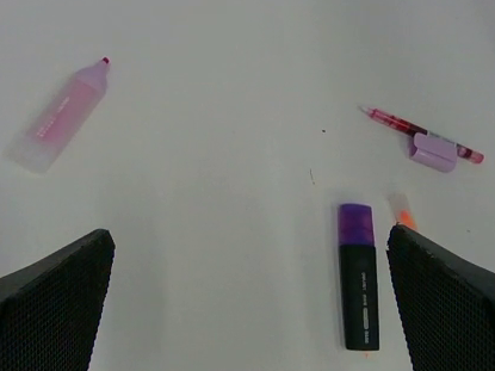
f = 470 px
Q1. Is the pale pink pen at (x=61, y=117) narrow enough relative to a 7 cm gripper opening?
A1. yes

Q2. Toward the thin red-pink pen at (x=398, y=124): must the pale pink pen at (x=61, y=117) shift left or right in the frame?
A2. right

